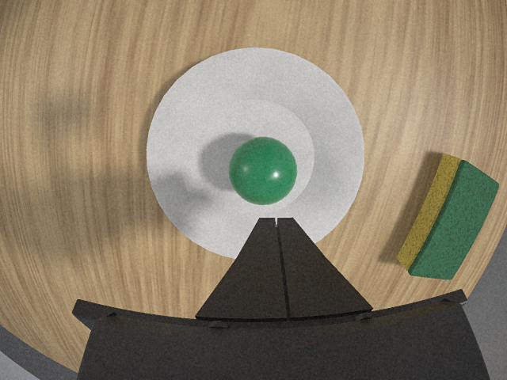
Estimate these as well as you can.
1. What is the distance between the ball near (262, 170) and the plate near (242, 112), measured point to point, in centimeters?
5.3
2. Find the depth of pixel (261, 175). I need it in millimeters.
129
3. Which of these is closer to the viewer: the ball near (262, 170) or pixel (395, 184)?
ball near (262, 170)
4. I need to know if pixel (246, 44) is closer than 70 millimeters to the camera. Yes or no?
No
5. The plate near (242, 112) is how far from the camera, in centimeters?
15.9
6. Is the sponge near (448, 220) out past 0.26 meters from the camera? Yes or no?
No
